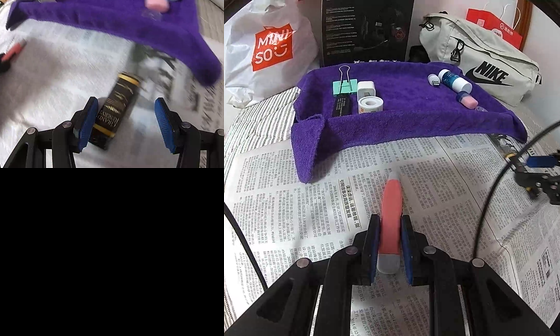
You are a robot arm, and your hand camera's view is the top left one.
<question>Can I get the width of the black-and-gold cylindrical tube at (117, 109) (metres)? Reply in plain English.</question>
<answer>For the black-and-gold cylindrical tube at (117, 109), the width is 0.022 m.</answer>
